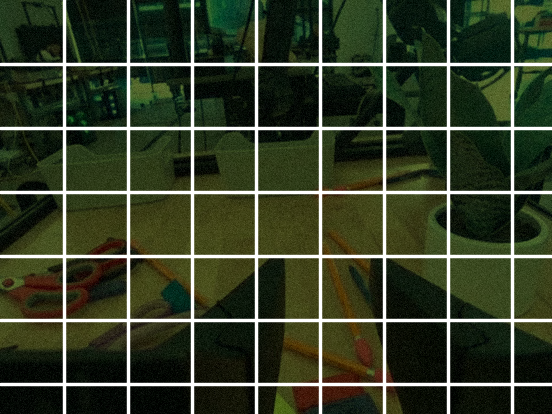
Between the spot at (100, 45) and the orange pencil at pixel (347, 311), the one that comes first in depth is the orange pencil at pixel (347, 311).
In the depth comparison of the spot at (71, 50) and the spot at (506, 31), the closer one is the spot at (506, 31).
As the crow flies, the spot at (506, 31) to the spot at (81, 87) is 17 feet.
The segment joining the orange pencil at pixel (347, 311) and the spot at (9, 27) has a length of 18 feet.
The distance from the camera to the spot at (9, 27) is 14 feet.
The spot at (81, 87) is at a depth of 15 feet.
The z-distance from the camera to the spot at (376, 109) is 2 feet.
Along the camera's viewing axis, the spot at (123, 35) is 15 feet out.
